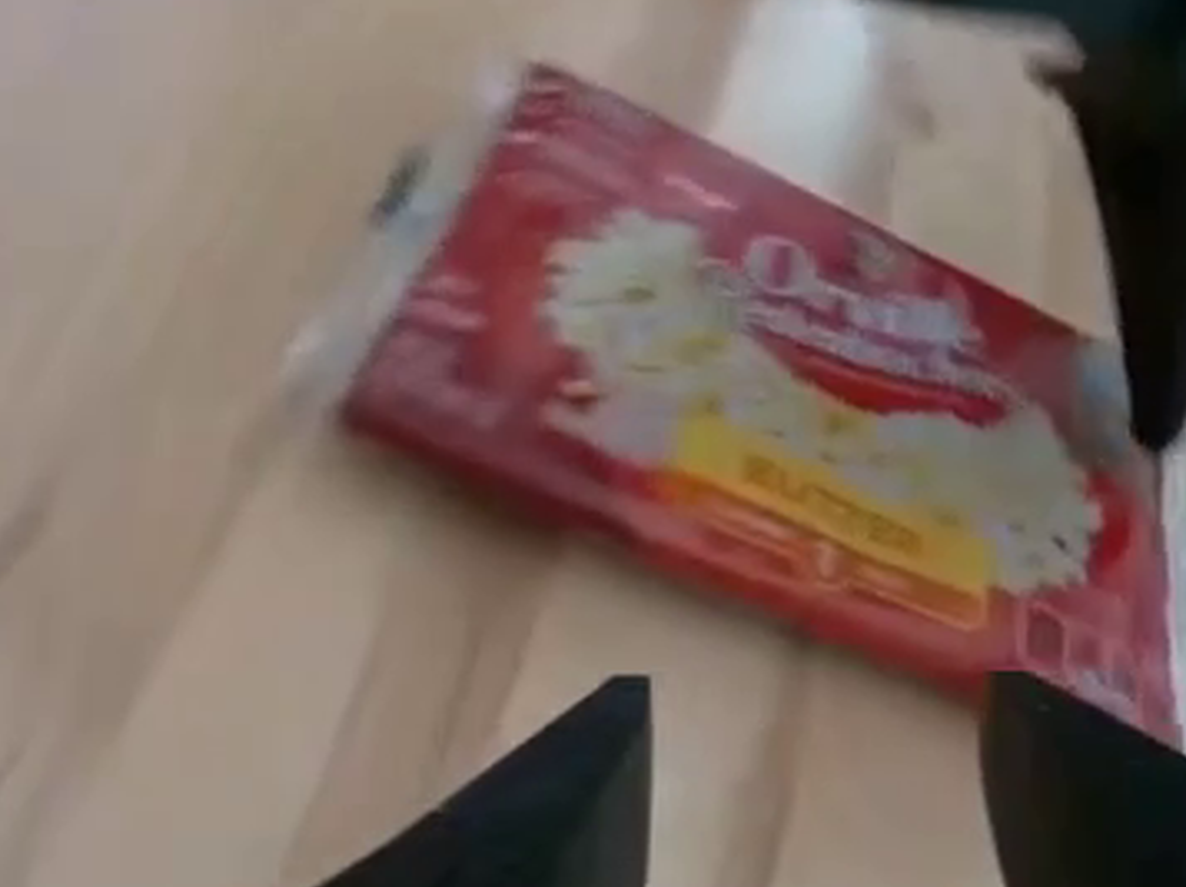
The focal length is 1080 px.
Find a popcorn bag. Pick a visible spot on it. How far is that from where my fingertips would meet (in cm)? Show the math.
Where the fingertips would meet: at (812, 714), depth ≈ 10.9 cm
Popcorn bag: at (672, 347), depth ≈ 19.2 cm
Forward = object depth − fingertip depth = 19.2 − 10.9 = 8.3 cm
Right of the fingertips ≈ -1.7 cm
Down from the fingertips ≈ -5.1 cm
Distance = √(forward² + right² + down²) = √(8.3² + (-1.7)² + (-5.1)²) = 9.9 cm
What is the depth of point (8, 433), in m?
0.156
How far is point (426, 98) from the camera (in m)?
0.226
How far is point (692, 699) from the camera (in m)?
0.175
